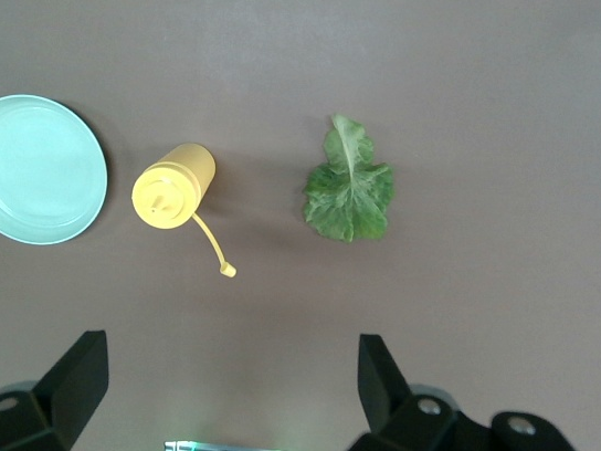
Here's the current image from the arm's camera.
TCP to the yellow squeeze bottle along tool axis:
242 millimeters
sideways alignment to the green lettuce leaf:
right 119 millimeters
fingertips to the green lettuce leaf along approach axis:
388 millimeters
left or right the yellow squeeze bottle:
left
